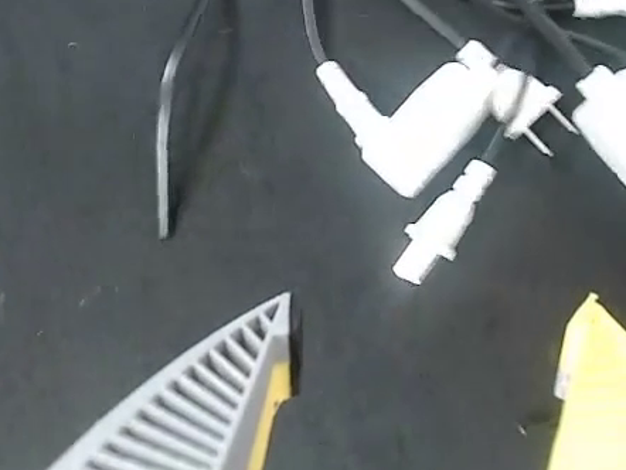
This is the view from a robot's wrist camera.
the angled white adapter located at (425, 140) or the spot at pixel (68, 399) nearer to camera
Reply in plain English.
The angled white adapter located at (425, 140) is in front.
Between the spot at pixel (4, 364) and the spot at pixel (428, 108), which is at greater depth? Reply in plain English.
The spot at pixel (4, 364) sits farther back.
what is distance of the small loose plug located at (446, 218) to the camera
Reply in plain English.
I'd estimate 237 mm.
the camera and the spot at pixel (296, 170) less than 200 mm apart? True or false?
false
